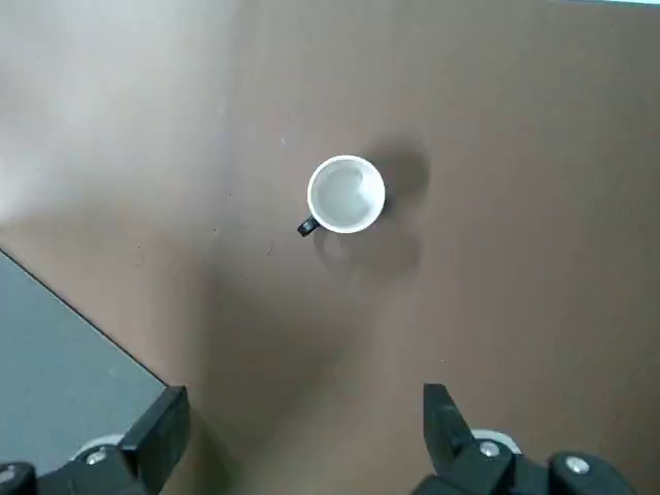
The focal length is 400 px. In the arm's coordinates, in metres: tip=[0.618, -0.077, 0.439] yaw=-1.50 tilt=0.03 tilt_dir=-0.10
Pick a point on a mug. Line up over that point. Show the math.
Mug: pixel (348, 193)
Where the gripper would land: (325, 261)
Offset right in the picture ≈ 0.034 m
Offset up in the picture ≈ 0.098 m
Picture right, in the arm's axes = (cos(yaw), sin(yaw)) = (cos(-1.50), sin(-1.50)) = (0.071, -0.997)
Picture up, in the arm's axes = (-sin(yaw), cos(yaw)) = (0.997, 0.071)
Move = offset right * picture right + offset up * picture up = 0.034 * (0.071, -0.997) + 0.098 * (0.997, 0.071) = (0.100, -0.027) m
Target = tip + move = (0.618, -0.077) + (0.100, -0.027) = (0.718, -0.104) m
Distance to move = sqrt(0.100^2 + (-0.027)^2) = 0.104 m
Lined up already (within 0.02 m)? 0.104 >= 0.02, so no
